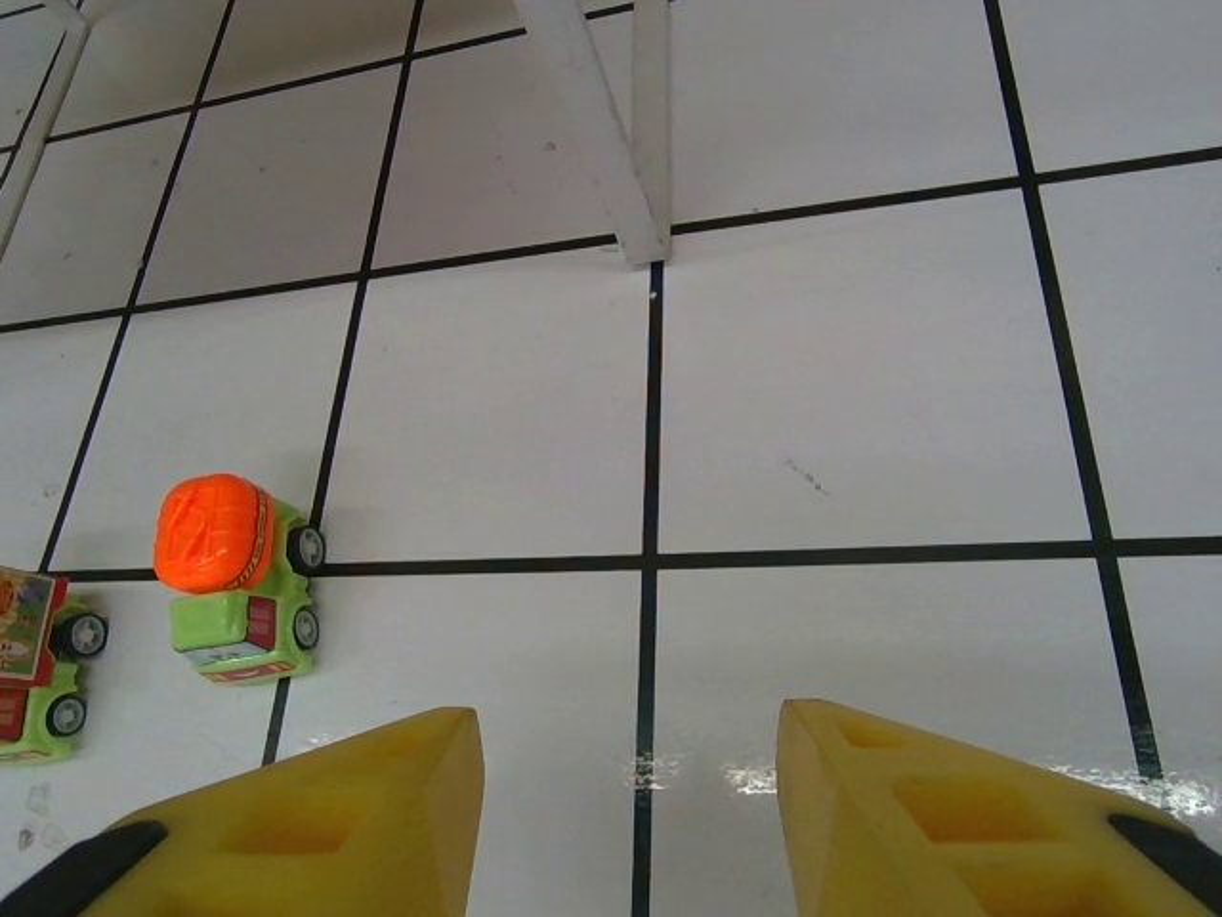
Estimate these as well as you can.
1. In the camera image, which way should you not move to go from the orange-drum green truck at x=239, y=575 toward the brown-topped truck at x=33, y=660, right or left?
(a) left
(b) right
(b)
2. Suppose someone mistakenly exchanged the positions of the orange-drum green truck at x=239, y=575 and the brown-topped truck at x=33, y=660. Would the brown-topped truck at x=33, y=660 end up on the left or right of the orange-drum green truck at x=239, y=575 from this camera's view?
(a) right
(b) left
(a)
